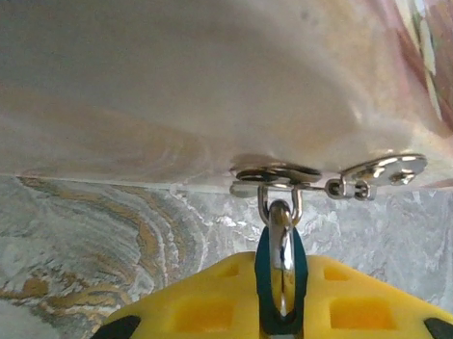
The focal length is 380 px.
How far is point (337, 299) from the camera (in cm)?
7.0
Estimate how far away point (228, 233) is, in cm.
14.2
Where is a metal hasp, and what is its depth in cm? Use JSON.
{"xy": [280, 265], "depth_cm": 7.6}
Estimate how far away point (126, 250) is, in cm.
10.6
